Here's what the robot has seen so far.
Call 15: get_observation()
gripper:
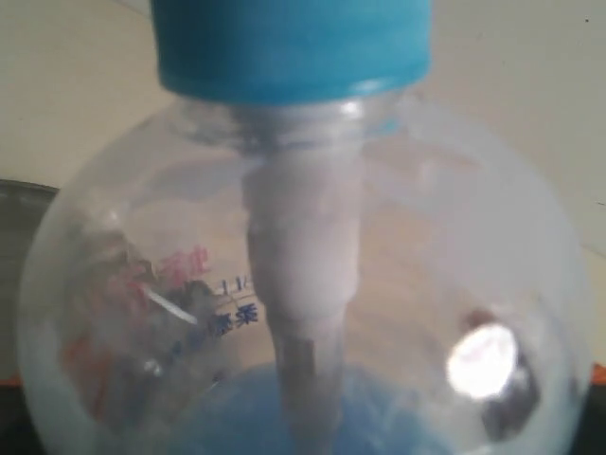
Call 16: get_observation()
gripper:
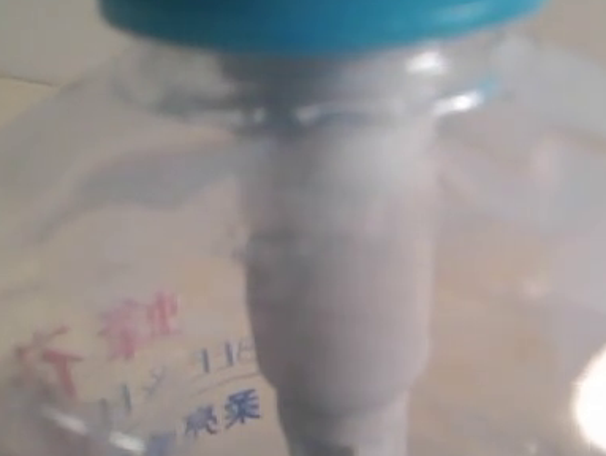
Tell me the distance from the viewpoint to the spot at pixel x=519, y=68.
The spot at pixel x=519, y=68 sits about 40.8 cm away.

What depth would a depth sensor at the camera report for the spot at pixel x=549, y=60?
It's roughly 40.4 cm from the lens.

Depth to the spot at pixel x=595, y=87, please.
Looks like 40.2 cm.

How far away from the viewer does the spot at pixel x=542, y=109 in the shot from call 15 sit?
Around 37.8 cm.

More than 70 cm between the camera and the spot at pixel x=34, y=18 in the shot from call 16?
no

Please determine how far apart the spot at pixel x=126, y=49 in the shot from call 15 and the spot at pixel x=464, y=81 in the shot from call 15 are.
~31.4 cm

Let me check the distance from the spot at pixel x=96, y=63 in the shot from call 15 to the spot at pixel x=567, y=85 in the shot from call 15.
39.4 cm or so.

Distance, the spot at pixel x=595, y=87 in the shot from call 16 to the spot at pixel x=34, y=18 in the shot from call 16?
Around 32.7 cm, point to point.

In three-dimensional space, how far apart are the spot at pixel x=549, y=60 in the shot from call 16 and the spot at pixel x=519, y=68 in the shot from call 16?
Close to 1.6 cm.

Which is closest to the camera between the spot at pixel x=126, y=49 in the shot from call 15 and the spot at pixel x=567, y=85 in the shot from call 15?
Going with the spot at pixel x=567, y=85 in the shot from call 15.

